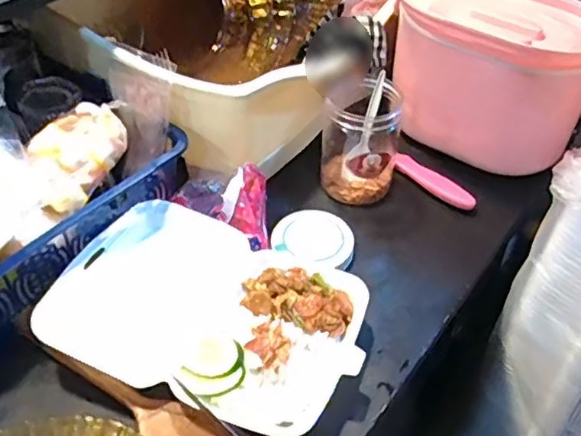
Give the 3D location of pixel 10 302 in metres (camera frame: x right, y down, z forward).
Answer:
(-0.250, 0.076, 0.558)

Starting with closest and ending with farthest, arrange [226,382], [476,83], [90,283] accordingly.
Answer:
[226,382] < [90,283] < [476,83]

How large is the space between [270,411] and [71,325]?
0.186 metres

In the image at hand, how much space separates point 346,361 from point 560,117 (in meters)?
0.377

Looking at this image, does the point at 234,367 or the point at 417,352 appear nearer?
the point at 234,367

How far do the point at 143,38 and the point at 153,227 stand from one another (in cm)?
29.2

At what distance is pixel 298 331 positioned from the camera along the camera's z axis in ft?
1.768

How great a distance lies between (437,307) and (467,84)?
0.265 metres

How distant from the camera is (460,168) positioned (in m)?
0.771

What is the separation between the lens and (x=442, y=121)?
0.743 metres

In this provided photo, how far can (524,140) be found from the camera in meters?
0.695

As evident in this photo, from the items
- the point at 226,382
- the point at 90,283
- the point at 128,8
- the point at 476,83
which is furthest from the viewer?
the point at 128,8

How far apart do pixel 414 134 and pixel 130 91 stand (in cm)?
36.6

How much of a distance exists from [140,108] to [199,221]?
0.135 m

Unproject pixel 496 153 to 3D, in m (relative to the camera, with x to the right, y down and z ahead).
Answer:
(0.258, -0.080, 0.725)

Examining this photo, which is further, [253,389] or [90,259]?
[90,259]

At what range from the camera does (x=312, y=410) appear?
509mm

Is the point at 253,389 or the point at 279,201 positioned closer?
the point at 253,389

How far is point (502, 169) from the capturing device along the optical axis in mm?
742

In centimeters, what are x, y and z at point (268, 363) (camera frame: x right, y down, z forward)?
(-1.8, 12.3, 51.3)

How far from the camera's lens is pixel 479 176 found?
2.499 ft

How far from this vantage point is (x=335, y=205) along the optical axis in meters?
0.724

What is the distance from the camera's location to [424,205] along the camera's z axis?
28.62 inches
